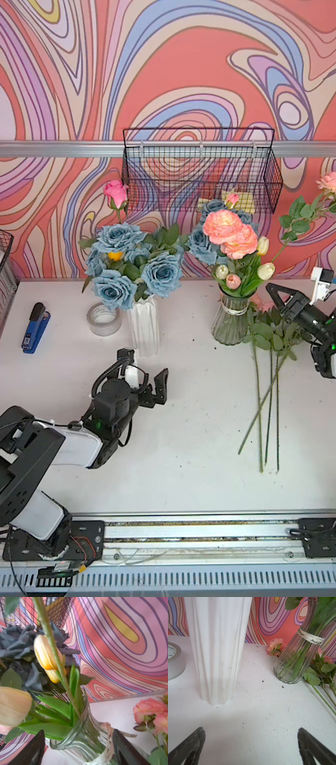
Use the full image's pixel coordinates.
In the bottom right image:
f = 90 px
- the white vase seen at (219,655) distance from lens: 127 mm
- point (205,682) distance from lens: 162 mm
- point (296,603) distance from lens: 257 mm
- point (327,660) distance from lens: 418 mm
- point (320,631) distance from lens: 225 mm
- point (321,606) distance from lens: 200 mm
- farther target (point (233,721), point (314,684)): point (314,684)
- the white vase seen at (219,655) to point (314,684) dist: 365 mm
